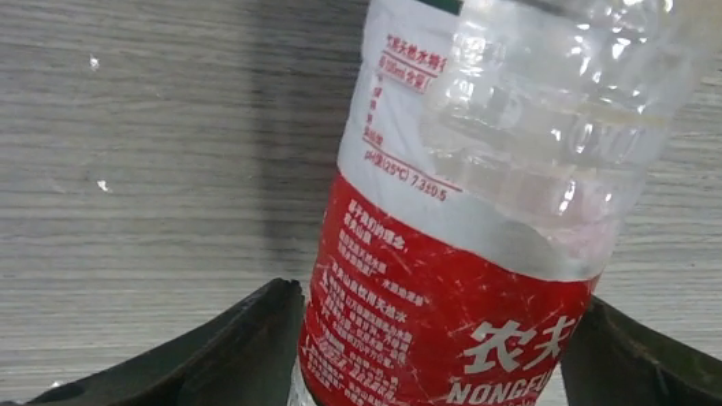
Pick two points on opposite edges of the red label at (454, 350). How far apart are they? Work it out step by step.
Physical span ≈ 5.3 cm
Edges: (312, 293), (545, 386)
Span in the image = √((545 - 312)² + (386 - 293)²) = 251 px
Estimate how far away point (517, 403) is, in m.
0.113
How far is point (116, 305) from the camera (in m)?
0.152
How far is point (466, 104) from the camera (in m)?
0.087
